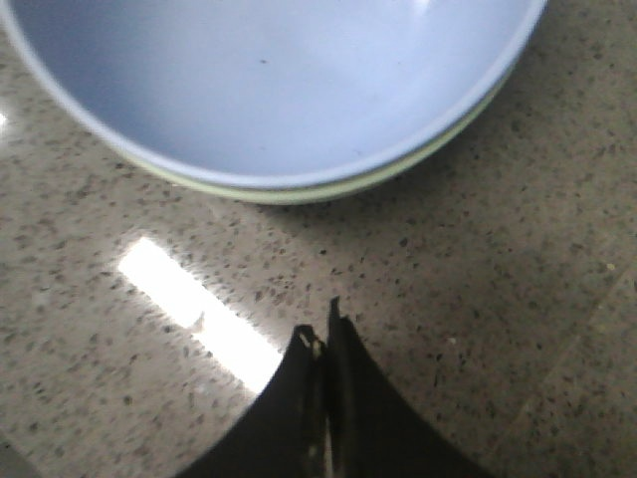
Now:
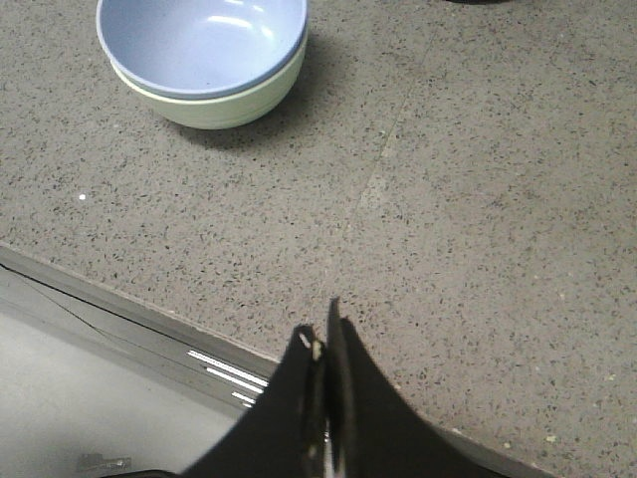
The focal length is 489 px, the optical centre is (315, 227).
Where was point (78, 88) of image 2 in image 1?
out of view
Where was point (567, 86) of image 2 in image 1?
out of view
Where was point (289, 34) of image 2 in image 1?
[475, 0]
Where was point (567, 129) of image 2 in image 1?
out of view
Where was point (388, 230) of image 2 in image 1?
out of view
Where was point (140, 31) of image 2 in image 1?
out of view
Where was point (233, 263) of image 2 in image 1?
out of view
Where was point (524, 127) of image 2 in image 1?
out of view
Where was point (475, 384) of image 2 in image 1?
out of view
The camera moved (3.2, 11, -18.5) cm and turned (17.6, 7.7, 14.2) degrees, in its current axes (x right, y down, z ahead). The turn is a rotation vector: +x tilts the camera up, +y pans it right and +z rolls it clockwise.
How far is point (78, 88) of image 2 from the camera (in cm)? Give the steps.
Same point in image 1: out of view, so can't triangulate
Depth by eye ≈ 38.4 cm
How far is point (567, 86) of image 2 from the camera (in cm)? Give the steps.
Same point in image 1: out of view, so can't triangulate
Depth by eye ≈ 36.2 cm
